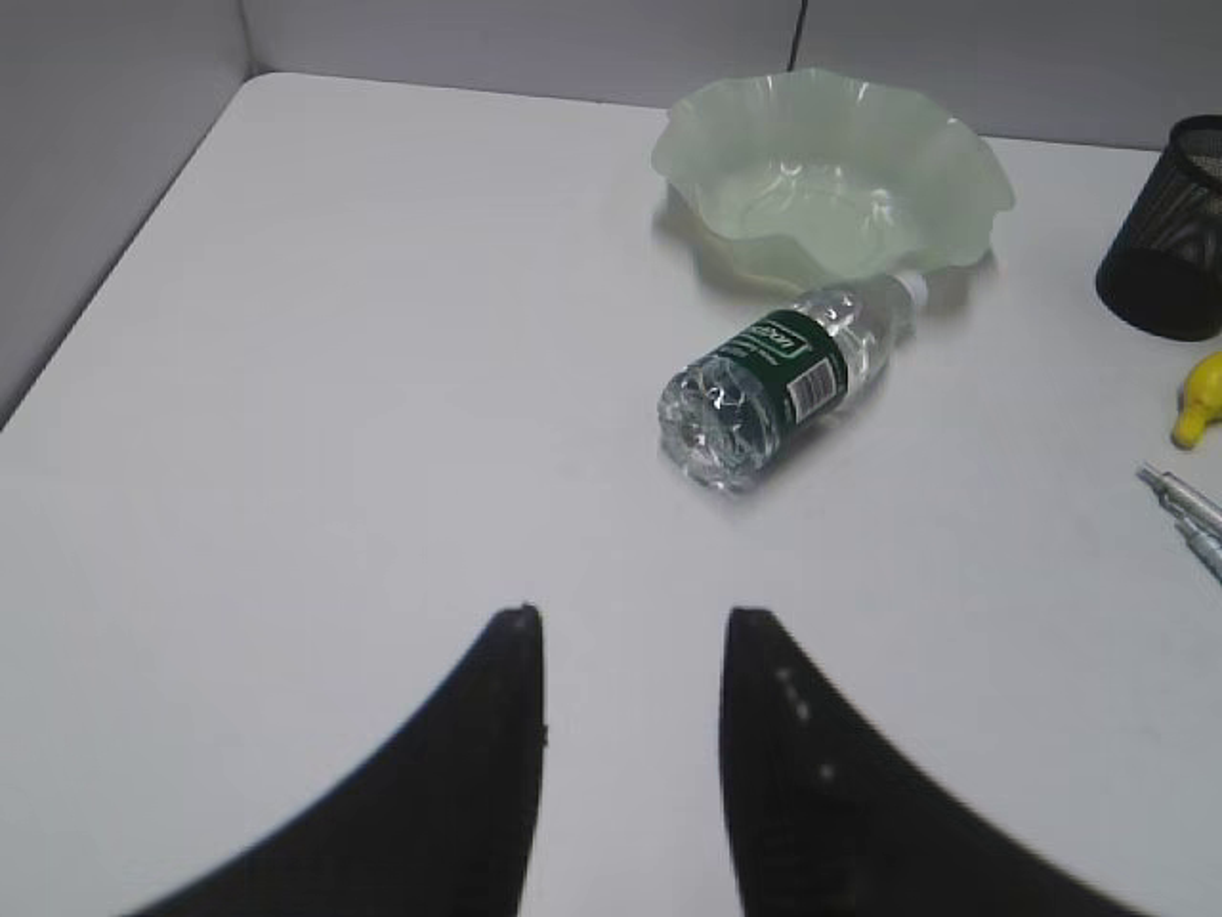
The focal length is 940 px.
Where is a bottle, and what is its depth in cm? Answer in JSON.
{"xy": [776, 379], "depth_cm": 43.4}
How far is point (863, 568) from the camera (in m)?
0.437
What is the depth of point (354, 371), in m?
0.503
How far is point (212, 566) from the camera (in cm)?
41.6
